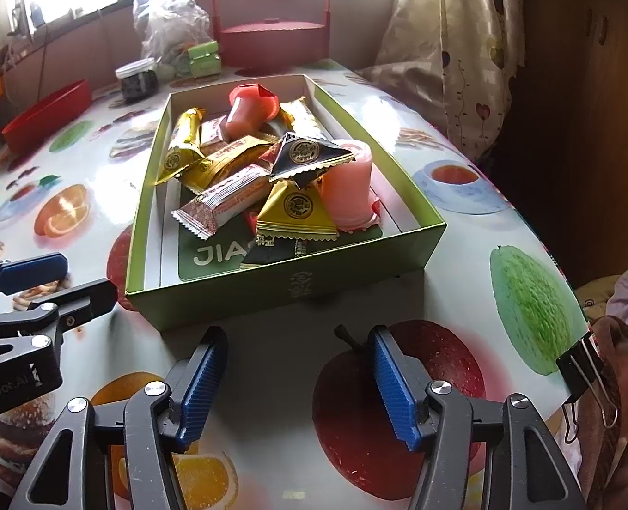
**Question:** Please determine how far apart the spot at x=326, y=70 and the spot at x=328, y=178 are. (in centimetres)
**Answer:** 37.1 cm

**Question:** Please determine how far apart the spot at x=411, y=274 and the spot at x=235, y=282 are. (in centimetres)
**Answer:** 9.3 cm

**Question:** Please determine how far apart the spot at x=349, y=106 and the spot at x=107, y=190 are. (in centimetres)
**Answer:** 26.1 cm

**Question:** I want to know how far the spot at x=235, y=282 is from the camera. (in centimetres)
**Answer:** 10.8 cm

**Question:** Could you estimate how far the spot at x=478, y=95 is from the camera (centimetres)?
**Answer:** 50.1 cm

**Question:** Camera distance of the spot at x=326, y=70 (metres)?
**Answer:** 0.404 m

